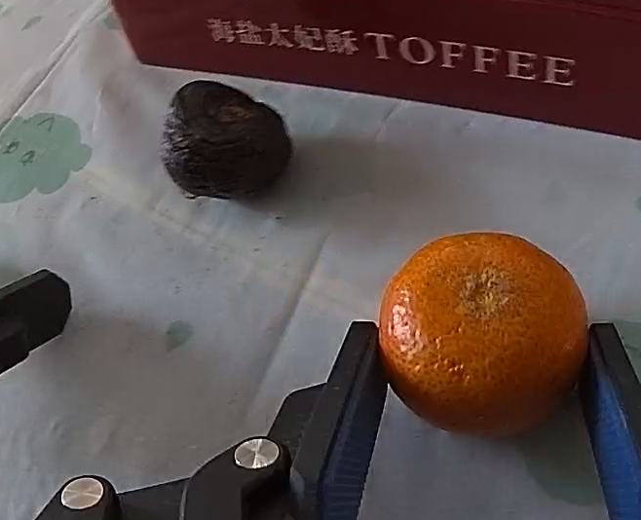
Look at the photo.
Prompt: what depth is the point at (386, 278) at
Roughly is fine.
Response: Approximately 6 inches.

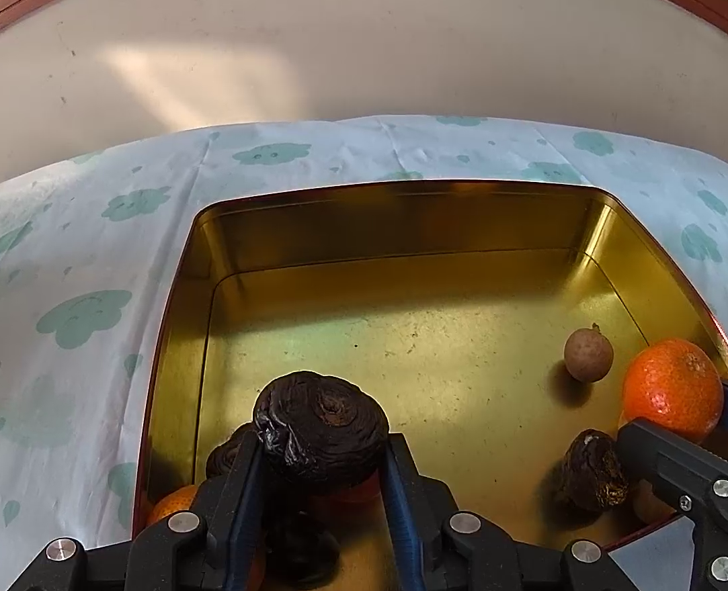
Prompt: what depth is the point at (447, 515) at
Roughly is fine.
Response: Approximately 3 inches.

